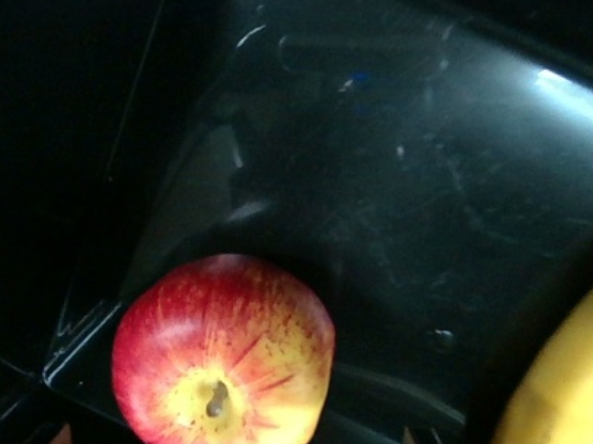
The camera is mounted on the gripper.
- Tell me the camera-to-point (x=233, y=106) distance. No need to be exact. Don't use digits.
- twenty-one centimetres
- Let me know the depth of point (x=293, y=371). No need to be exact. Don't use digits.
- seventeen centimetres
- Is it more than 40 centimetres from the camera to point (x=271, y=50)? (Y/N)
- N
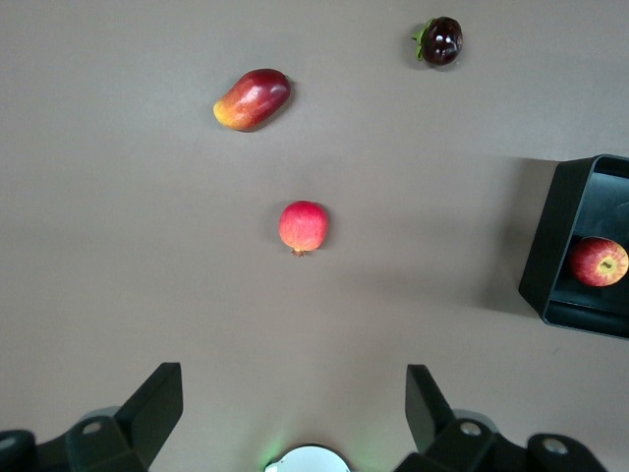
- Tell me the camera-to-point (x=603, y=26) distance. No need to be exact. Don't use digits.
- fifty-four centimetres
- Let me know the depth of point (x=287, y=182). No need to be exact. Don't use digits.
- sixty-three centimetres
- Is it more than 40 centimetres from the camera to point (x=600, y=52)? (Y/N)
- Y
